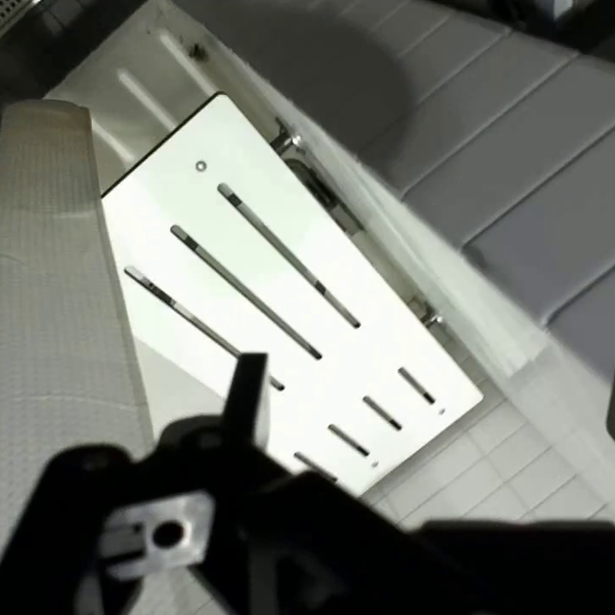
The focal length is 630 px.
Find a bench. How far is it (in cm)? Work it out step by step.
Location: (291, 294)
Endpoints: (196, 378), (353, 242)
Size in pixels = sqrt((353 - 196)^2 + (378 - 242)^2) = 208 px
Physical size ≈ 34.5 cm
Depth = focal length * physical size / size in pixels = 630 * 34.5 / 208 = 104.5 cm
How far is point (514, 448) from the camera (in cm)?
130.4
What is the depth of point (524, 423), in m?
1.323
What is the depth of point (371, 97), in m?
0.520
